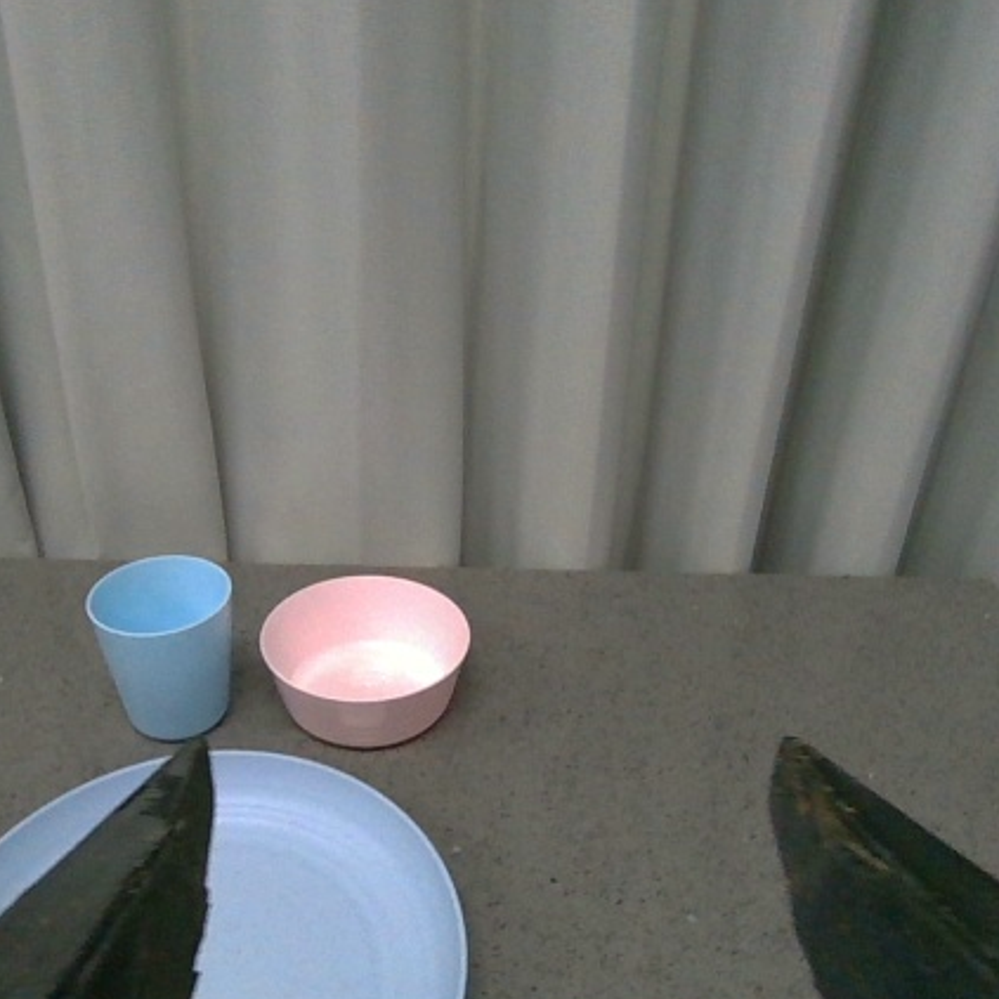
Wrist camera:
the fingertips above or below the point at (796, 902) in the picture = above
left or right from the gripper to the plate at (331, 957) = left
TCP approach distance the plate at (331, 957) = 0.185 meters
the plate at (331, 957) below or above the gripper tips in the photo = below
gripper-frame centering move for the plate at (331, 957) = left: 0.037 meters and down: 0.283 meters
